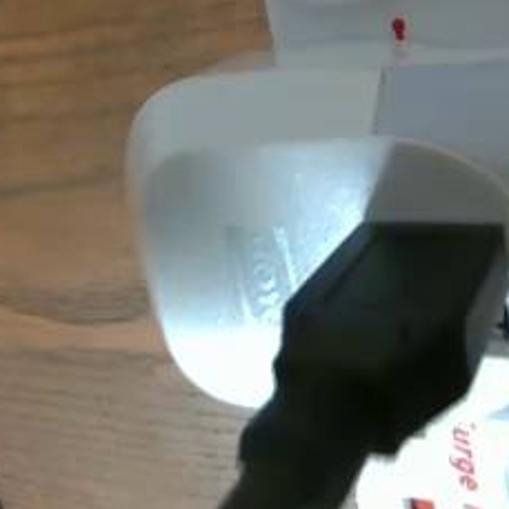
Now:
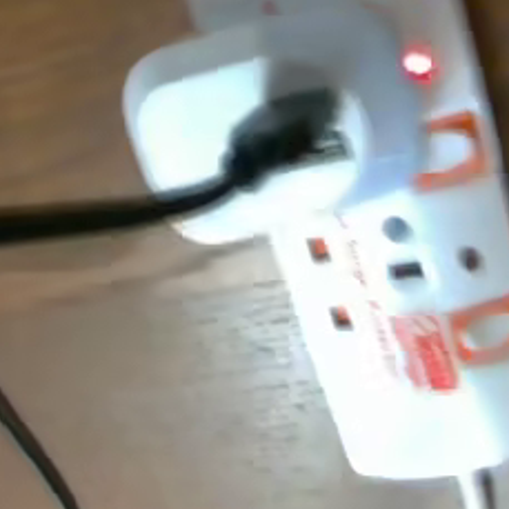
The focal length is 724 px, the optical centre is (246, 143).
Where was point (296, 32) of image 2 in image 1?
[451, 95]
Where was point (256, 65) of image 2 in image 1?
[367, 150]
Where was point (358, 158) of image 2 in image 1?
out of view
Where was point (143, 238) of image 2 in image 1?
hidden
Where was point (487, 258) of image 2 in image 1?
out of view
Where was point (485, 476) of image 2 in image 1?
out of view
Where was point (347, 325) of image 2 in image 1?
out of view
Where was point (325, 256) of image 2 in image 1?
hidden
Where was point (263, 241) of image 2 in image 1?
hidden
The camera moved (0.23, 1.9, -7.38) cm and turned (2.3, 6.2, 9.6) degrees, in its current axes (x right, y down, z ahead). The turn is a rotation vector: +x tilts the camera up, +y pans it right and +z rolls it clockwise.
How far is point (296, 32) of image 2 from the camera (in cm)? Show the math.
Same point in image 1: (451, 95)
Lens distortion: small
Without the rotation = (451, 95) rotated by (-2.3, -6.2, -9.6) degrees = (360, 99)
Shift in y = 99 - 32 = 67 px
Pixels from centre = 99 - 143 = -44 px
Depth = (focal length × move down - pixels from centre × move ahead) / shift = (724 × 1.9 - (-44) × (-7.38)) / 67 = (1375.6 - 324.72) / 67 = 1050.88 / 67 = 15.7 cm
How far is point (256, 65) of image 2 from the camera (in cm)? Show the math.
Same point in image 1: (367, 150)
Lens distortion: small
Without the rotation = (367, 150) rotated by (-2.3, -6.2, -9.6) degrees = (290, 165)
Shift in y = 165 - 65 = 100 px
Pixels from centre = 165 - 143 = 22 px
Depth = (focal length × move down - pixels from centre × move ahead) / shift = (724 × 1.9 - 22 × (-7.38)) / 100 = (1375.6 - (-162.36)) / 100 = 1537.96 / 100 = 15.4 cm
